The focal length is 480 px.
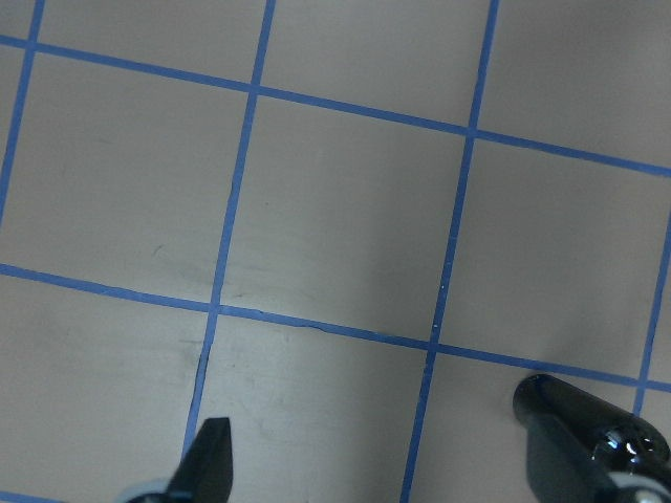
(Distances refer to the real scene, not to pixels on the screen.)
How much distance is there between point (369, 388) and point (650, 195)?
1.249ft

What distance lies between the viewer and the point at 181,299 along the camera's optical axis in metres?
0.520

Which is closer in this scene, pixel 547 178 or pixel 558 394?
pixel 558 394

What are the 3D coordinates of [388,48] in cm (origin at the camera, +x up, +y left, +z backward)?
(22.0, -5.3, -52.8)

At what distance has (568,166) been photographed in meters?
0.538

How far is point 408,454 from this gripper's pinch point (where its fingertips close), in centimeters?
41.1

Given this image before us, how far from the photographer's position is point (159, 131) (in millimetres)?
518

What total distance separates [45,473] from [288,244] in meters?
0.356

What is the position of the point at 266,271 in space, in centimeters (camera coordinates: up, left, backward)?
(-2.3, 7.9, -52.4)

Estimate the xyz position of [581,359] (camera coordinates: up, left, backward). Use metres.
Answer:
(-0.122, -0.269, -0.540)

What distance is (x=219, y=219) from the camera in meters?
0.521

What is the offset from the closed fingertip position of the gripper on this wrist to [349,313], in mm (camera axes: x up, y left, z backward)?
(-11, 1, -367)

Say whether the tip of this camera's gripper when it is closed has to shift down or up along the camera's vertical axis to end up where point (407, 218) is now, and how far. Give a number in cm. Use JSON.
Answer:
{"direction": "up", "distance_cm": 9.3}

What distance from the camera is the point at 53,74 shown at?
0.513 metres

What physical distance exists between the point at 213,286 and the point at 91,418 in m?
0.191

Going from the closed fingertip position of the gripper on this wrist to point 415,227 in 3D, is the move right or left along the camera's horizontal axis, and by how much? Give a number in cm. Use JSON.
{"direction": "right", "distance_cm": 7.1}

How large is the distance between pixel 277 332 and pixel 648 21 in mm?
540

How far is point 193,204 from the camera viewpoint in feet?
1.706

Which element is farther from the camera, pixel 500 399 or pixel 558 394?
pixel 500 399

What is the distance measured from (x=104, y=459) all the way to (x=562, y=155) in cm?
59.8

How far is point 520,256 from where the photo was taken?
53.6 cm

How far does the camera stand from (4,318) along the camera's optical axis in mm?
511

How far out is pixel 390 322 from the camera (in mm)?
530

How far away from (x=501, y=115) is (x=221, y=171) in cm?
31.2
